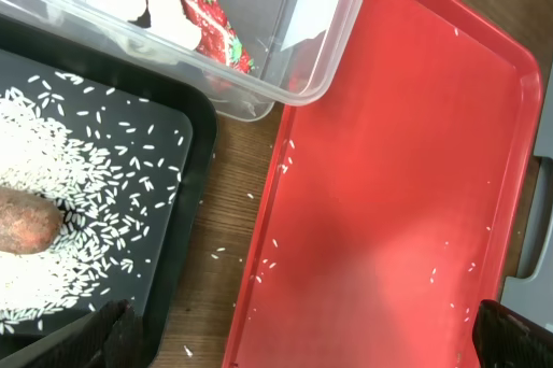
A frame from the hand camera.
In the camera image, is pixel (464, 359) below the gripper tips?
yes

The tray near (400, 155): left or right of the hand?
right

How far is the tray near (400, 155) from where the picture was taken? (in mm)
331

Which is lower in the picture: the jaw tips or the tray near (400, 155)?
the jaw tips

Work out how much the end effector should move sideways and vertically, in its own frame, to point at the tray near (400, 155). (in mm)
right by 89; down by 40

